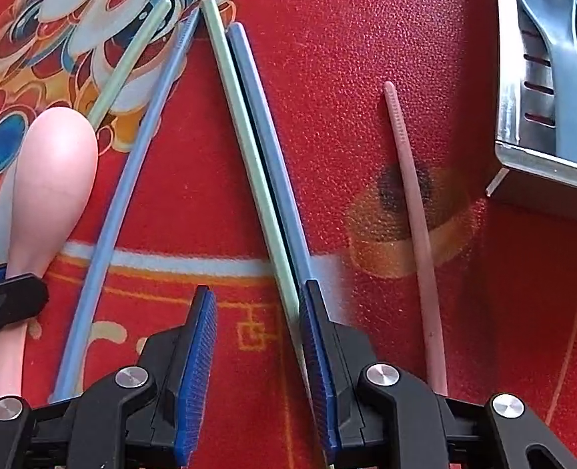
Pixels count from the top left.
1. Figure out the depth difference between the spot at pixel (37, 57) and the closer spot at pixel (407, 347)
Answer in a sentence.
The front-to-back separation from the spot at pixel (407, 347) back to the spot at pixel (37, 57) is 2.9in.
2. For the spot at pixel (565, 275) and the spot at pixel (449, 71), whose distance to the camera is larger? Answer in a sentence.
Checking the spot at pixel (565, 275) against the spot at pixel (449, 71), the farther from the camera turns out to be the spot at pixel (449, 71).
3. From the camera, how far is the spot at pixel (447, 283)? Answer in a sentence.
The depth of the spot at pixel (447, 283) is 5.2in.
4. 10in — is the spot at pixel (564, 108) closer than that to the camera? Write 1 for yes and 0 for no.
1
